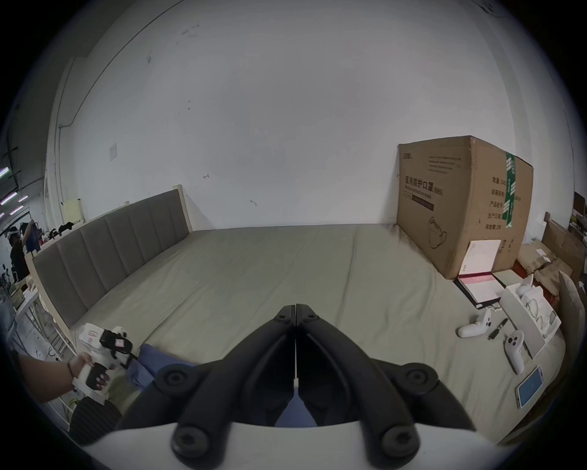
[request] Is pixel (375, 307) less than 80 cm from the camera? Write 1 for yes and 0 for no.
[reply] 1
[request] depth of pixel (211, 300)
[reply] 50.4 cm
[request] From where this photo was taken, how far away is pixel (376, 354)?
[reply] 29.2 cm
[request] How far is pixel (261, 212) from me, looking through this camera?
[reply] 112.1 cm
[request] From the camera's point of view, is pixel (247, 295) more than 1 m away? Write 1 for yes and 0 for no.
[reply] 0
